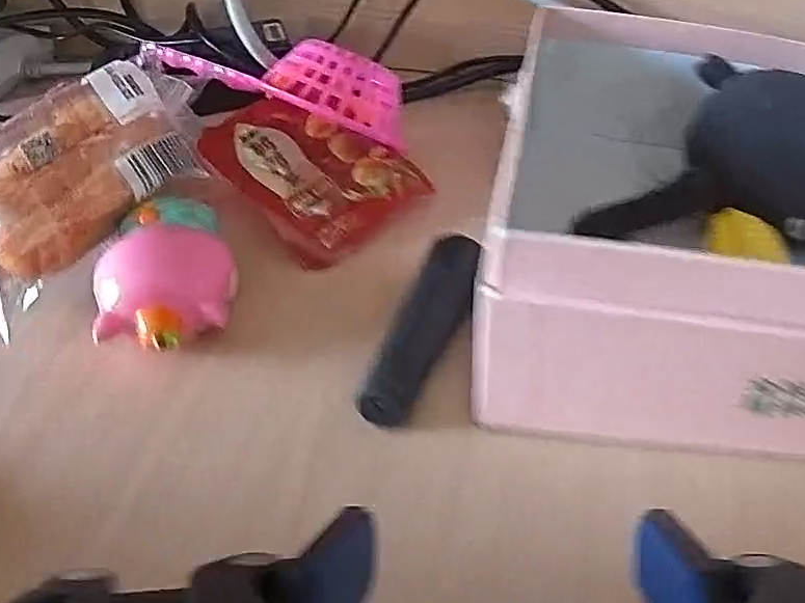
<question>If this image were projected onto a thin screen and watched from behind the screen, would the black cylinder at <414, 332> appear to the right or left of the pink pig toy?
A) right
B) left</question>
<answer>B</answer>
<question>Suppose you stand behind the camera facing the same way. Which shoulder, right or left, is the black plush closer to?
A) right
B) left</question>
<answer>A</answer>
<question>Which horizontal direction in the camera image points from the red snack packet at <316, 182> toward the pink pig toy: right or left?
A) right
B) left</question>
<answer>B</answer>
<question>Reading the picture like a line of English text, which of the black plush or the red snack packet at <316, 182> would you reach first?
A) the black plush
B) the red snack packet</question>
<answer>B</answer>
